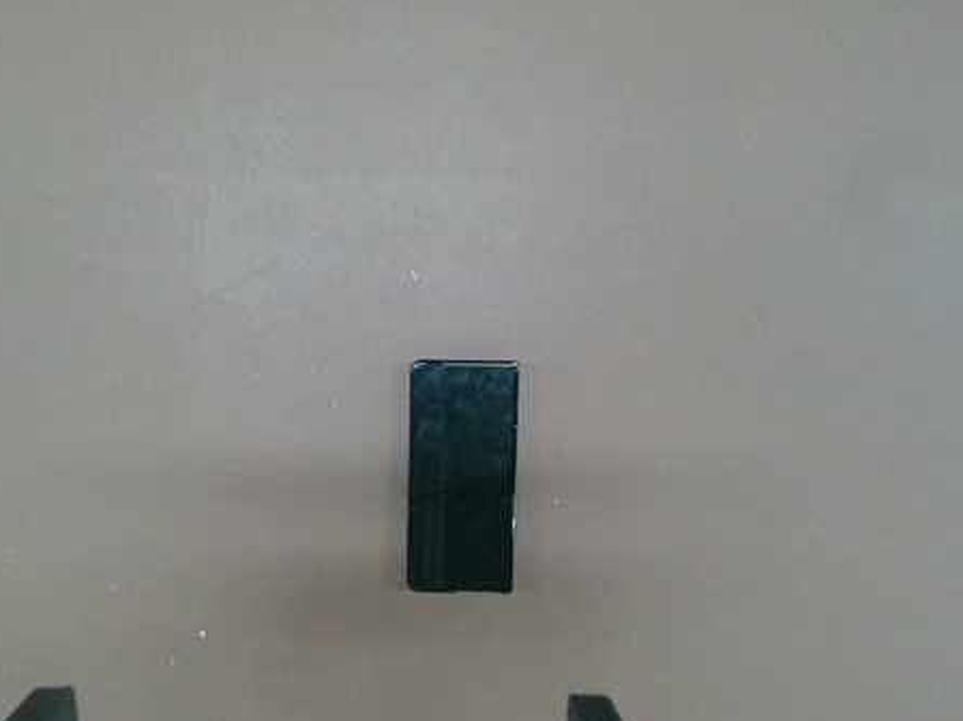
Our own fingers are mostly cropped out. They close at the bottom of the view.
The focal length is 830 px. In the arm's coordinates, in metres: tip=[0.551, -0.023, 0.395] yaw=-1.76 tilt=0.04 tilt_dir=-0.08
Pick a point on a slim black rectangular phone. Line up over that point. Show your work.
Slim black rectangular phone: at (462, 402)
Where the gripper would land: (366, 451)
Offset right in the image ≈ 0.064 m
Offset up in the image ≈ 0.034 m
Image right, in the arm's axes = (cos(yaw), sin(yaw)) = (cos(-1.76), sin(-1.76)) = (-0.188, -0.982)
Image up, in the arm's axes = (-sin(yaw), cos(yaw)) = (0.982, -0.188)
Move = offset right * image right + offset up * image up = 0.064 * (-0.188, -0.982) + 0.034 * (0.982, -0.188) = (0.021, -0.069) m
New position = tip + move = (0.551, -0.023) + (0.021, -0.069) = (0.572, -0.092) m
Distance to move = sqrt(0.021^2 + (-0.069)^2) = 0.072 m
Already lined up (within 0.02 m)? 0.072 >= 0.02, so no
